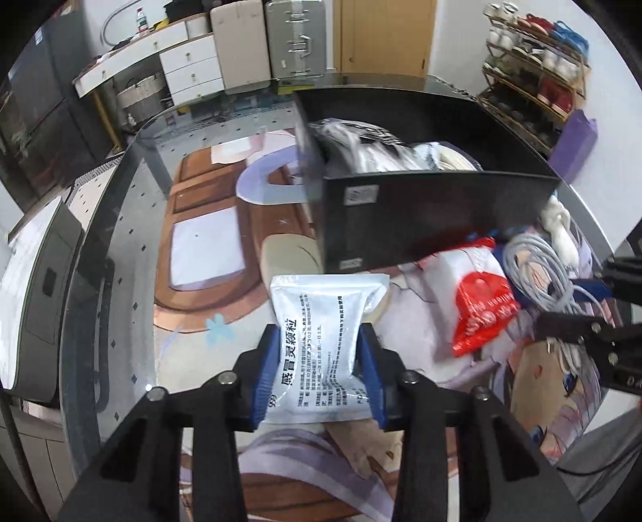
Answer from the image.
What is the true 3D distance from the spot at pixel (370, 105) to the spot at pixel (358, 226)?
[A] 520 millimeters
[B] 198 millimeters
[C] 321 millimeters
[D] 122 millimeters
[D] 122 millimeters
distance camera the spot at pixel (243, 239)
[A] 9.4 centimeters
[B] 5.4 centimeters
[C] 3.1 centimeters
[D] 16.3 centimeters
[D] 16.3 centimeters
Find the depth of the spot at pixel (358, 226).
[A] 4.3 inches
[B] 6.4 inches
[A] 4.3 inches
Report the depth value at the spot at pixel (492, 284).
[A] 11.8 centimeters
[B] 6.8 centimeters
[A] 11.8 centimeters
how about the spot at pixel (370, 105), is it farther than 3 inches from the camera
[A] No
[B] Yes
[B] Yes
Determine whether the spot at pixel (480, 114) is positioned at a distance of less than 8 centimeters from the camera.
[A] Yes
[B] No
[B] No
